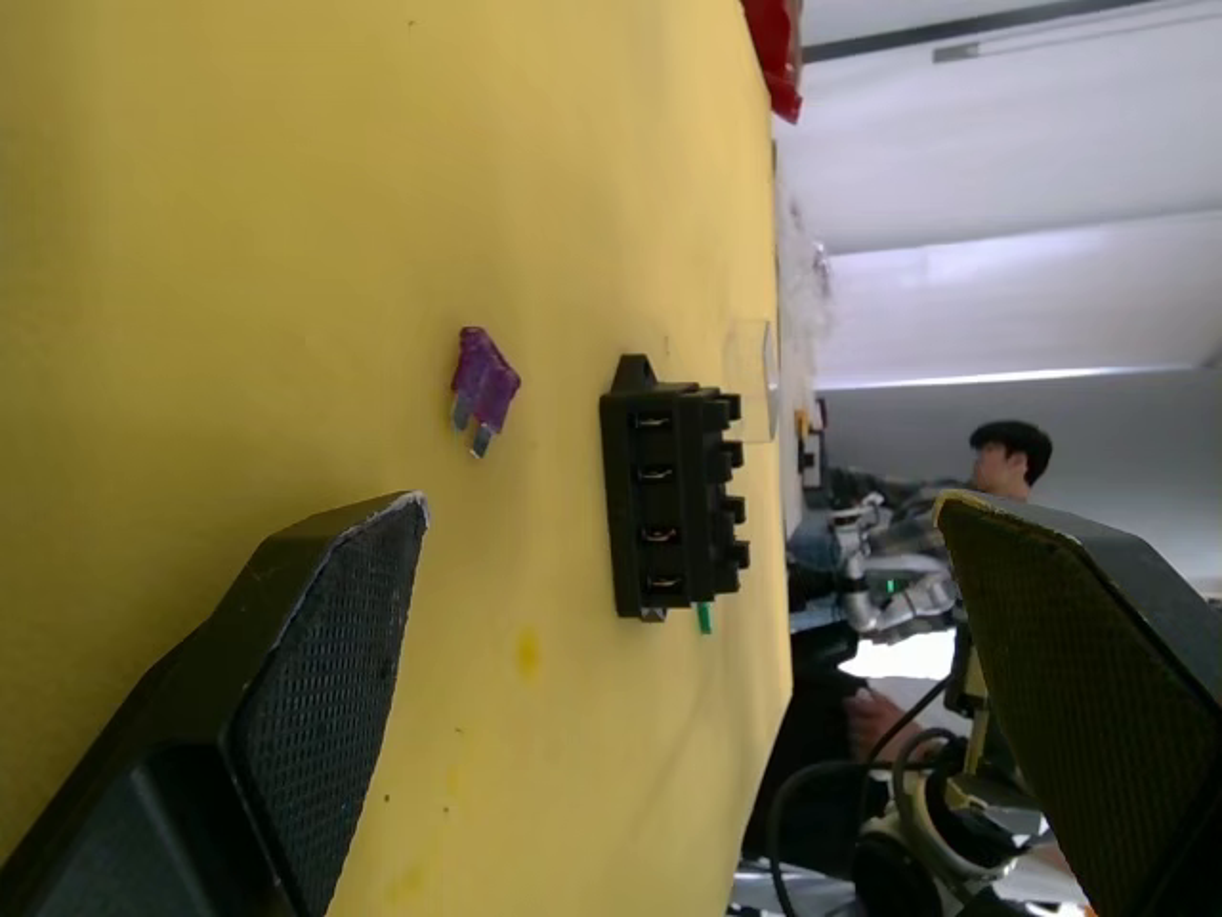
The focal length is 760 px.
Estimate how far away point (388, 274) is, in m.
0.12
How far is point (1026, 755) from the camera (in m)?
0.08
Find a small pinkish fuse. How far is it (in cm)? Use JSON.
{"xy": [485, 383], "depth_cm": 13.9}
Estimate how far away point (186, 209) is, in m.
0.08
